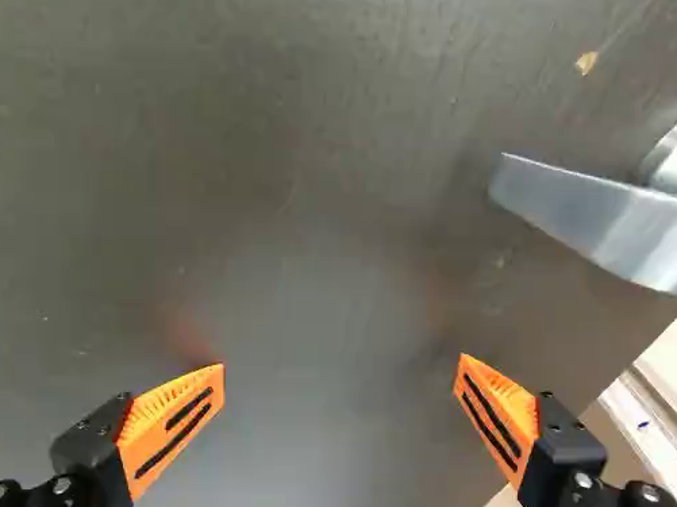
**Question:** Would you say pixel 476,413 or pixel 577,453 is farther from the camera? Answer in JSON.
**Answer:** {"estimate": "pixel 476,413"}

**Question:** Guess how far pixel 172,404 is from the lens. [cm] Answer in JSON.
**Answer:** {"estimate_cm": 13.0}

**Question:** How much is the distance from pixel 476,413 to pixel 12,492 (cm)? Answer in JSON.
**Answer:** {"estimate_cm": 18.5}

**Question:** Using depth, how far is pixel 172,404 from pixel 89,498 (cm)? Answer in JSON.
**Answer:** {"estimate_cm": 4.6}

**Question:** Does the camera see pixel 89,498 from a shorter distance than pixel 164,440? Answer in JSON.
**Answer:** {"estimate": true}

**Question:** how far is pixel 577,453 from pixel 592,463 in real life
[cm] Answer in JSON.
**Answer:** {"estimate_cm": 0.6}

**Question:** Guess how far pixel 12,492 is from the lens. [cm] Answer in JSON.
**Answer:** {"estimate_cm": 8.6}

**Question:** please estimate depth for pixel 592,463
[cm] Answer in JSON.
**Answer:** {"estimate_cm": 10.5}

